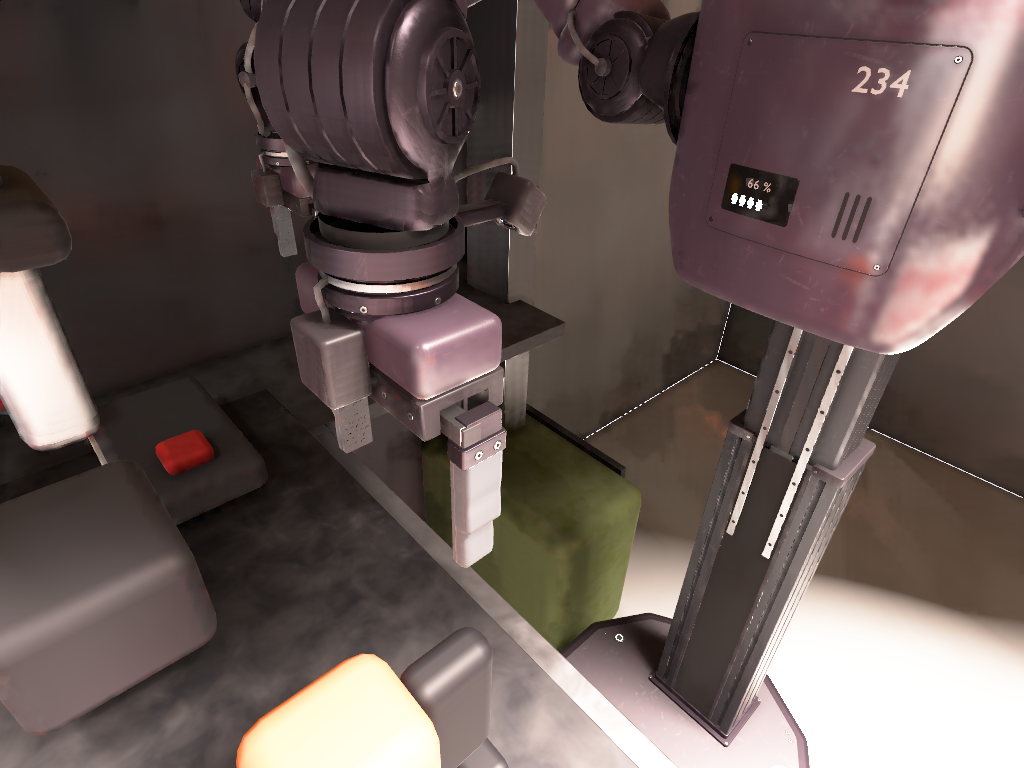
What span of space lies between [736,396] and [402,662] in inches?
88.92

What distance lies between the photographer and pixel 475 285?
136.4cm

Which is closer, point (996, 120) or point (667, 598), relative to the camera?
point (996, 120)

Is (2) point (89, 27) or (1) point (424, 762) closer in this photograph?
(1) point (424, 762)

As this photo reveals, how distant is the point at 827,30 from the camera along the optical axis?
1.406ft

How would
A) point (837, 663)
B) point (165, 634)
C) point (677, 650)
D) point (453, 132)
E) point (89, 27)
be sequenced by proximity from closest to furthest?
point (453, 132), point (165, 634), point (89, 27), point (677, 650), point (837, 663)

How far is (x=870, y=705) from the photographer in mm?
1447

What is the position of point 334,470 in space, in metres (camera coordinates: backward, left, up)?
(-0.824, 0.247, -0.120)

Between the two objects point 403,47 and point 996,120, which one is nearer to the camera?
point 403,47

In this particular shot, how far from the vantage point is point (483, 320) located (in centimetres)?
25.4

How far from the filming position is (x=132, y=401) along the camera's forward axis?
2.720 feet

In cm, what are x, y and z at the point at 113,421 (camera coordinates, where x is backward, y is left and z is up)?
(-79.0, 53.2, -5.0)

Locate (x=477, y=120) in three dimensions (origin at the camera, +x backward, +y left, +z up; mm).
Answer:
(-1167, 68, 519)

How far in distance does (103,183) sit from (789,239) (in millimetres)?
904

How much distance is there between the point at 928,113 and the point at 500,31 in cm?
83.2

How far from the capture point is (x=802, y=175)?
0.475 m

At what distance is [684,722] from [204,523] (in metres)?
0.950

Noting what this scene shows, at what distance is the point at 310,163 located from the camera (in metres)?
0.669

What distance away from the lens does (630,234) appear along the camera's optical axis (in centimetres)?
190.6

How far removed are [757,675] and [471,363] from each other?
103.5 centimetres

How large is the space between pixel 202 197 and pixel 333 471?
49.9cm

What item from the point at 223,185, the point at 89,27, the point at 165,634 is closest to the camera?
the point at 165,634

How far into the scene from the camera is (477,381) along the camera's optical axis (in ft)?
0.868
